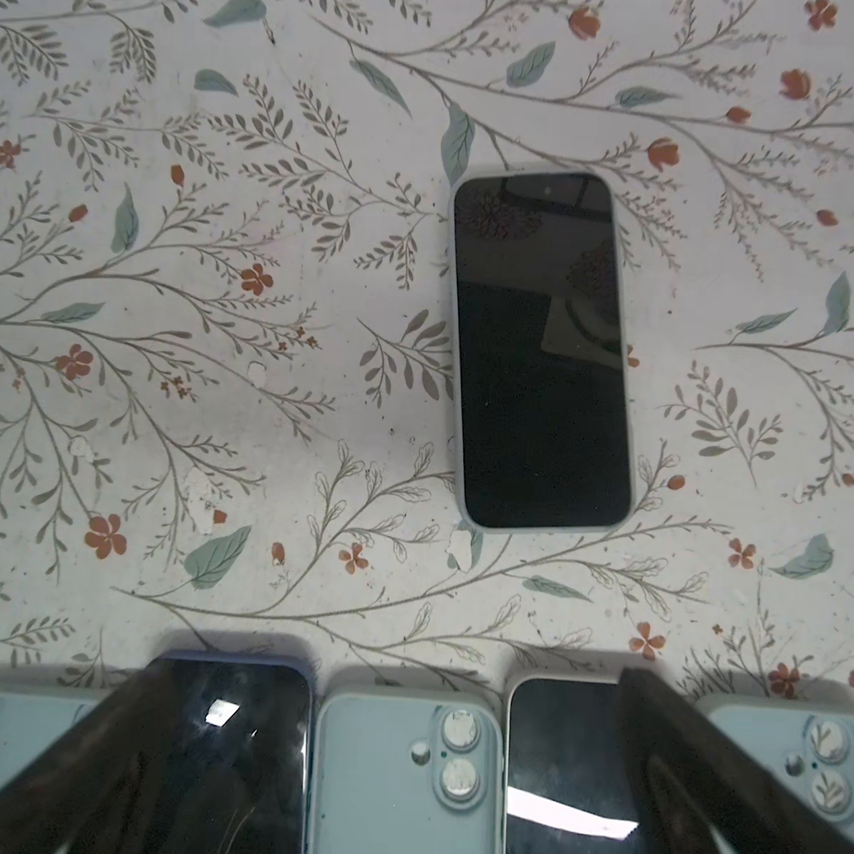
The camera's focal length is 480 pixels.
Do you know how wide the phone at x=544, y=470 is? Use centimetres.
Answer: I'd say 7.4 centimetres.
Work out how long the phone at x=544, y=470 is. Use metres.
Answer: 0.147 metres.
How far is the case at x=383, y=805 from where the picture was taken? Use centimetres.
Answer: Estimated at 19.4 centimetres.
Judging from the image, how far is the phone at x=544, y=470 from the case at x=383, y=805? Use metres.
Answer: It comes to 0.143 metres.
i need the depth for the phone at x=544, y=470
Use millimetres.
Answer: That's 202 millimetres.
